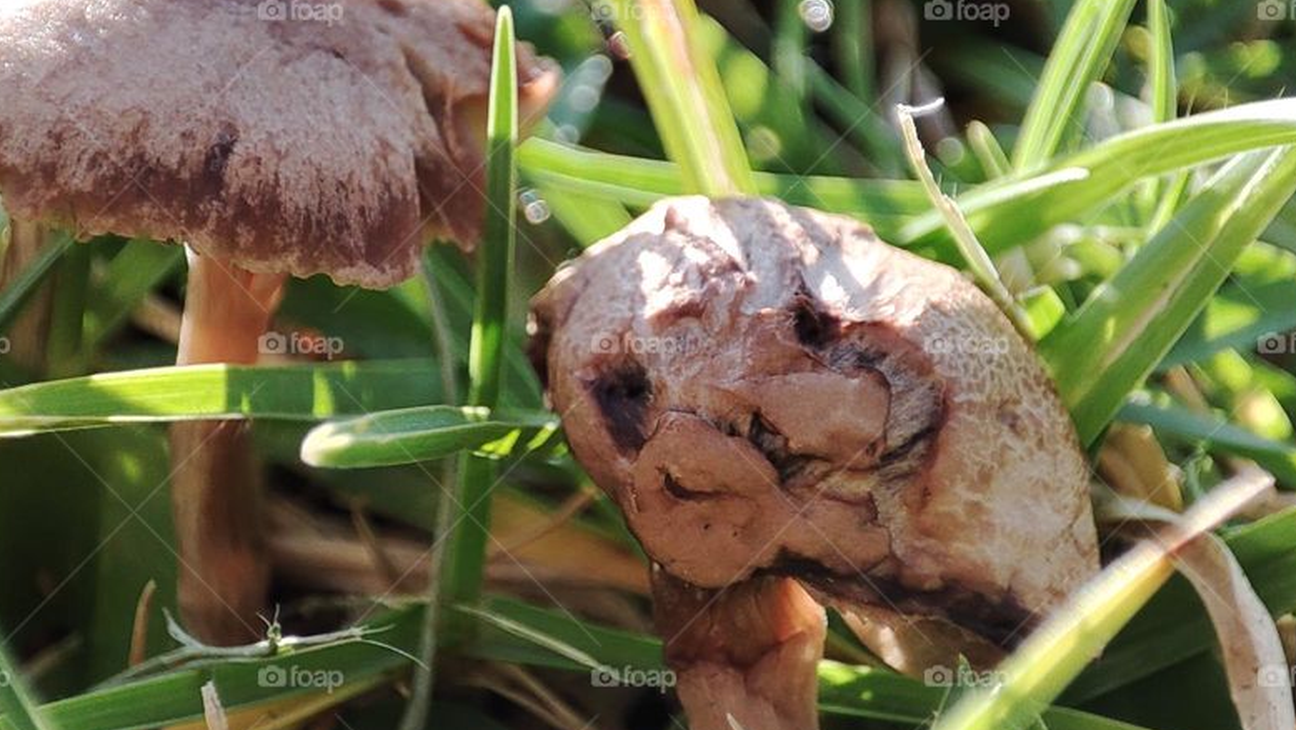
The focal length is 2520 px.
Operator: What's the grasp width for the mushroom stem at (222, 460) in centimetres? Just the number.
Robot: 0.4
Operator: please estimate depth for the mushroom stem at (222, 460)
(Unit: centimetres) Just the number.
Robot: 13.0
